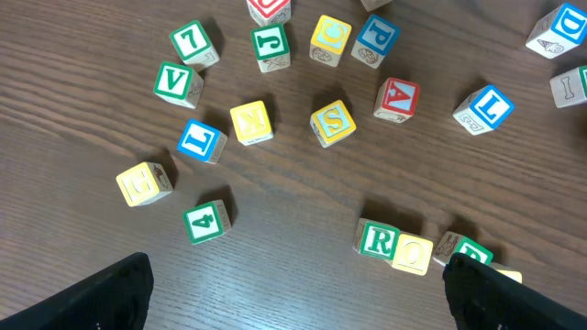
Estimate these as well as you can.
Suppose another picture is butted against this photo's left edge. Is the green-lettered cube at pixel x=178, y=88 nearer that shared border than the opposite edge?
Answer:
yes
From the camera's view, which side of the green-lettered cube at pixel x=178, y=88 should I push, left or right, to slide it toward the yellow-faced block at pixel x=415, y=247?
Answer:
left
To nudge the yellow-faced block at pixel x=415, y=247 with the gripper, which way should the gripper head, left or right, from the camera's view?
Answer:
right
